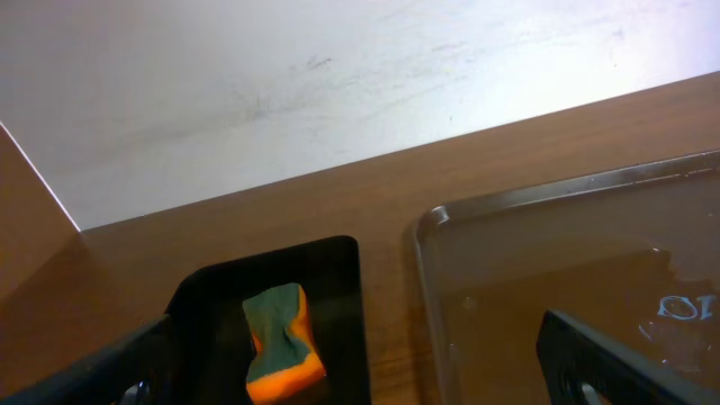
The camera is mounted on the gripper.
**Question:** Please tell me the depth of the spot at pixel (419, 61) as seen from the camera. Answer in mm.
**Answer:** About 553 millimeters from the camera.

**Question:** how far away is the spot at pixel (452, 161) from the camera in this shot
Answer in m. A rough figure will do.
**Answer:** It's roughly 0.54 meters from the lens.

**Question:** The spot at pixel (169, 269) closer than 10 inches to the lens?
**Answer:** Nope.

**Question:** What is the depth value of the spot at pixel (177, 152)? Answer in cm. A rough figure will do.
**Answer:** Estimated at 61 centimeters.

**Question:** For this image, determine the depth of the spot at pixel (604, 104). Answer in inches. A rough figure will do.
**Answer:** 23 inches.

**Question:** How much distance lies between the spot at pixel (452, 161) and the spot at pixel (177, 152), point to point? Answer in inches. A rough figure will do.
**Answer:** My estimate is 18 inches.

